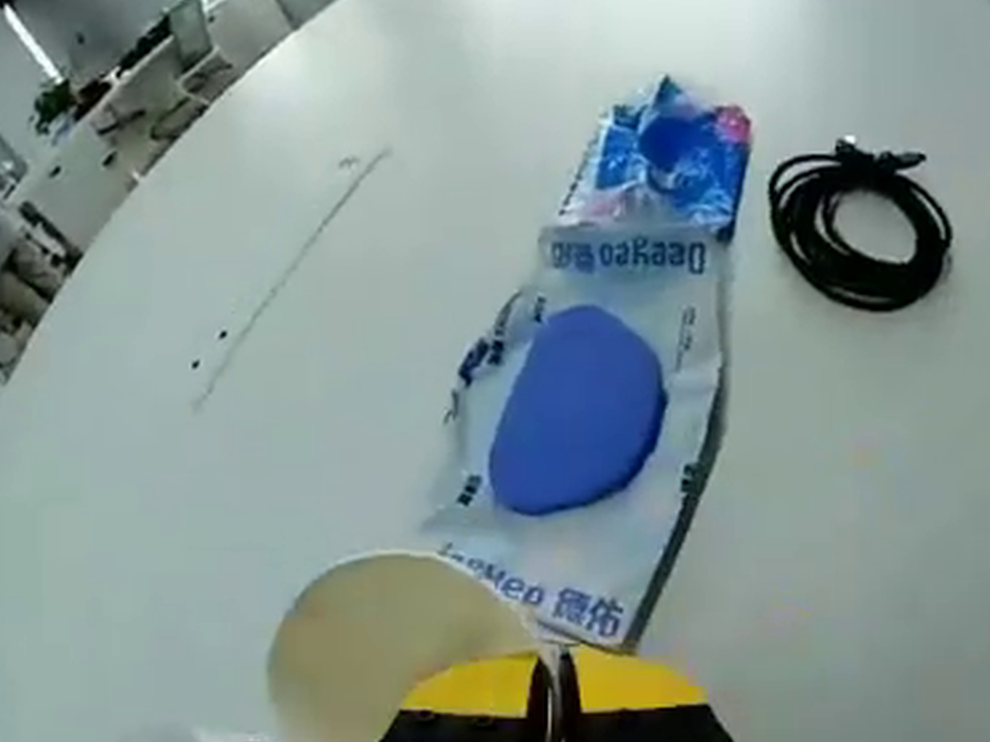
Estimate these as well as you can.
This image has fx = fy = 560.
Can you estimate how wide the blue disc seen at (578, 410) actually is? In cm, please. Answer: 7.4 cm.
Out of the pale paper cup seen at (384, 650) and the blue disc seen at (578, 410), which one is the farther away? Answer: The blue disc.
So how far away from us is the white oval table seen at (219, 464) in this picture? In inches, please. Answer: 12.8 in.
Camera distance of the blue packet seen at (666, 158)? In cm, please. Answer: 33.1 cm.
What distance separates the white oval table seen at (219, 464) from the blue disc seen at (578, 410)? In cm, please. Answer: 24.7 cm.
